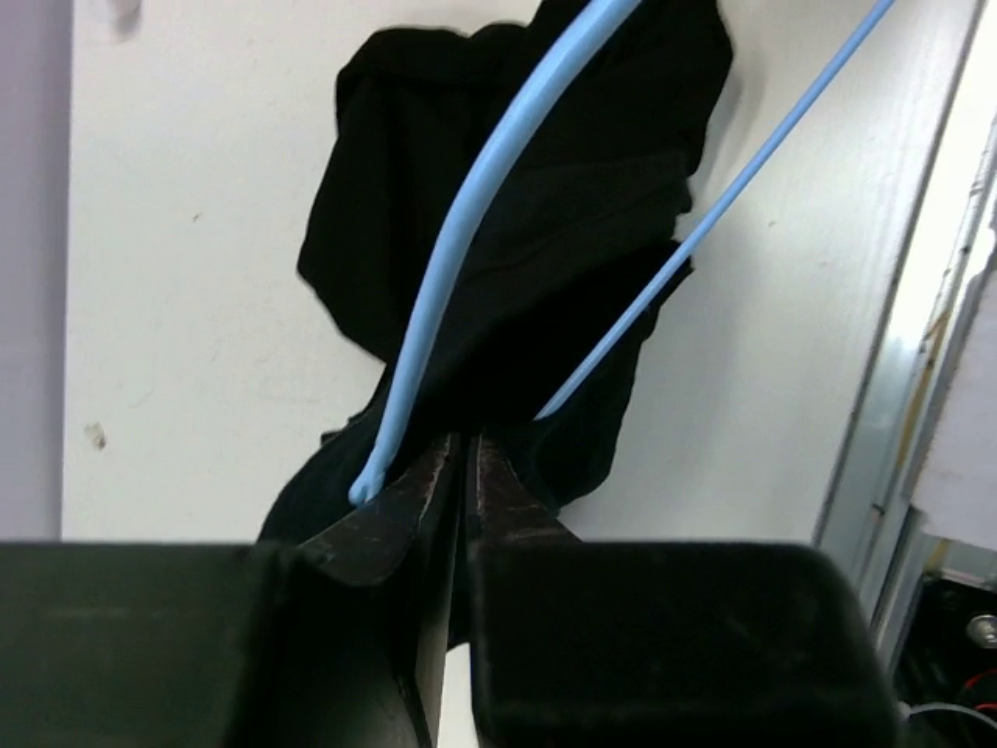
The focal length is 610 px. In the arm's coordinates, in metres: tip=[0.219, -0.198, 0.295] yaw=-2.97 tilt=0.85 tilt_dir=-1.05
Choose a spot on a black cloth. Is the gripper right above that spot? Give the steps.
Black cloth: pixel (382, 203)
Where the gripper would land: (636, 367)
Gap right in the picture ≈ -0.159 m
Gap up in the picture ≈ 0.108 m
Picture right, in the arm's axes = (cos(yaw), sin(yaw)) = (cos(-2.97), sin(-2.97)) = (-0.985, -0.171)
Picture up, in the arm's axes = (-sin(yaw), cos(yaw)) = (0.171, -0.985)
Move = gap right · picture right + gap up · picture up = -0.159 · (-0.985, -0.171) + 0.108 · (0.171, -0.985) = (0.175, -0.079) m
New position = tip + move = (0.219, -0.198) + (0.175, -0.079) = (0.394, -0.277) m
Length of the move = √(0.175² + (-0.079)²) = 0.192 m
Lined up (within 0.02 m)? 0.192 ≥ 0.02, so no
